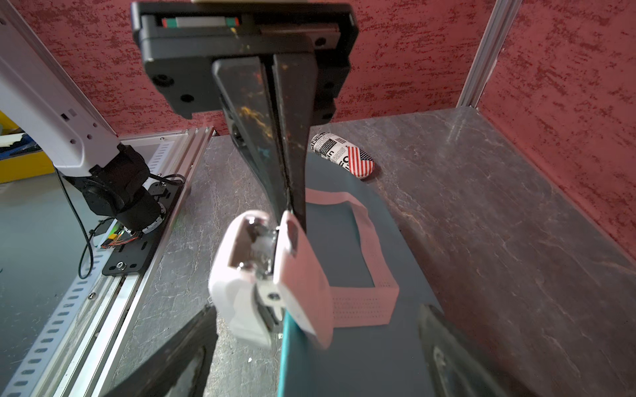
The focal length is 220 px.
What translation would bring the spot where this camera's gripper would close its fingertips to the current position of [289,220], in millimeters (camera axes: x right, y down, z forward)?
(-8, -43, -26)

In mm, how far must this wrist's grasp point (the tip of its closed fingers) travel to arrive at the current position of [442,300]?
282

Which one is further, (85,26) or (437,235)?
(85,26)

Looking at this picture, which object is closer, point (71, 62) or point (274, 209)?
point (274, 209)

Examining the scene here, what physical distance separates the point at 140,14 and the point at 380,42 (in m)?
0.554

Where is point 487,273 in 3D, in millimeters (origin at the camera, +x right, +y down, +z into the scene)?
(247, 106, 318)

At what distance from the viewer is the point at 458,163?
462 millimetres

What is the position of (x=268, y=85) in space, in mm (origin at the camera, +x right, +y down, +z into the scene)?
(-20, -44, 97)

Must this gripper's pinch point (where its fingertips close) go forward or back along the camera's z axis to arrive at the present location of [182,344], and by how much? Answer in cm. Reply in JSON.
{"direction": "back", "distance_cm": 2.3}

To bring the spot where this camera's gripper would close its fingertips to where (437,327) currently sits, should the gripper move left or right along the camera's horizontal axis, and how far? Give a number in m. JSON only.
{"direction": "right", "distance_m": 0.045}

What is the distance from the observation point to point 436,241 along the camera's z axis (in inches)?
14.05

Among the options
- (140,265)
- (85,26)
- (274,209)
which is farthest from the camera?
(85,26)

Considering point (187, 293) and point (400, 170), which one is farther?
point (400, 170)

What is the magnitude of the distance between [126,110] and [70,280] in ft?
1.397

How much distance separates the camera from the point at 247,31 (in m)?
0.097

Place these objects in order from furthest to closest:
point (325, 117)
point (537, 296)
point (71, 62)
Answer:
1. point (71, 62)
2. point (537, 296)
3. point (325, 117)

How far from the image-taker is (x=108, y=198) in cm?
33.0

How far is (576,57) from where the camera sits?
375 mm

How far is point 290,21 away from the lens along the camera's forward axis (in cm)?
10.8

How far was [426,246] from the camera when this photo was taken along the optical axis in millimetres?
353

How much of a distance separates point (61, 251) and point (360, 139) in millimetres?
633

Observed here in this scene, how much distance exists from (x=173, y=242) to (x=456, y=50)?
74.4 cm

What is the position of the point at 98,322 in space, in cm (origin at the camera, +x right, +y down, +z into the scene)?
(-31.2, 17.4, 32.3)

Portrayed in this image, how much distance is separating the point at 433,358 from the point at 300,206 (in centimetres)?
7.7

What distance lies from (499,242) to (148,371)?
17.35 inches

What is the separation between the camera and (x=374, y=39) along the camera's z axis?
20.32 inches

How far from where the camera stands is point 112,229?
0.417 metres
